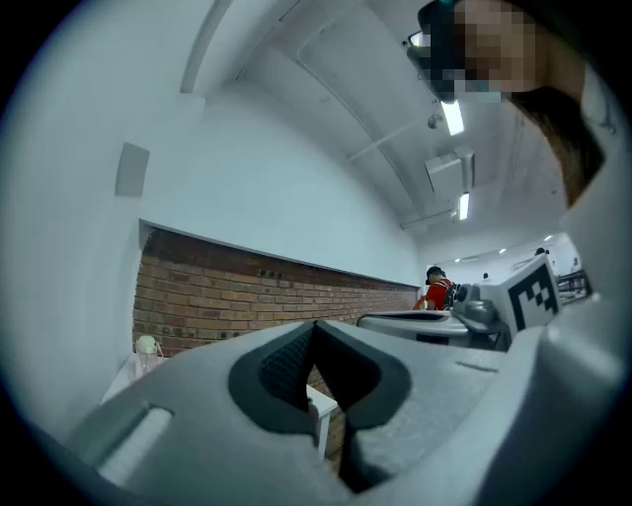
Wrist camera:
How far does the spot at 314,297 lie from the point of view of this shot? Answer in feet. 4.1 ft
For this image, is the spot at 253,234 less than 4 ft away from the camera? yes
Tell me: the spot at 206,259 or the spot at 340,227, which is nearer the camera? the spot at 206,259
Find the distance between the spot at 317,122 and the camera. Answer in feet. 5.4 ft
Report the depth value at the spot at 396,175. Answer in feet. 7.5 ft
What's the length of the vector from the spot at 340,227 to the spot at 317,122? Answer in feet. 5.0 ft
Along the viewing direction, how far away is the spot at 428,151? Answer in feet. 6.2 ft
